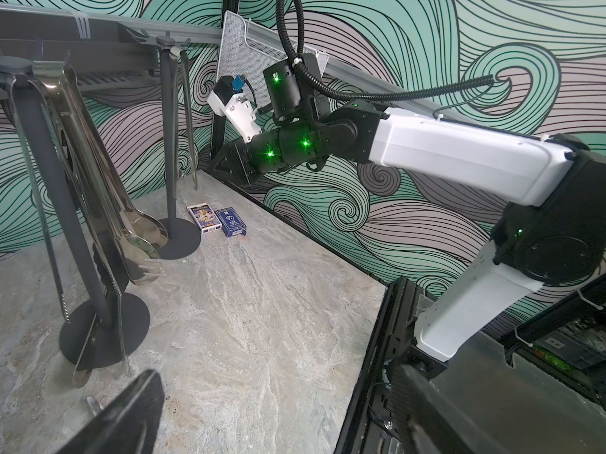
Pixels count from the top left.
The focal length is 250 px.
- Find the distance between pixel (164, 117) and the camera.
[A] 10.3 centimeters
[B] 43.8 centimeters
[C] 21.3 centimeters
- B
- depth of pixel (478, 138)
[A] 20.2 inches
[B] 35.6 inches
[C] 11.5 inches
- C
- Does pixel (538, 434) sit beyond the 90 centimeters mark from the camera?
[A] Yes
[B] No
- B
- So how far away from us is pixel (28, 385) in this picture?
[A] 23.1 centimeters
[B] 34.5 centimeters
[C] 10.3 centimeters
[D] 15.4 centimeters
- B
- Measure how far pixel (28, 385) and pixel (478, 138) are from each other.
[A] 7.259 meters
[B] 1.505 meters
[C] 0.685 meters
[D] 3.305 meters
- C
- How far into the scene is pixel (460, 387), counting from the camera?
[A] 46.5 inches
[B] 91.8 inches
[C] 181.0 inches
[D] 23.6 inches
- D
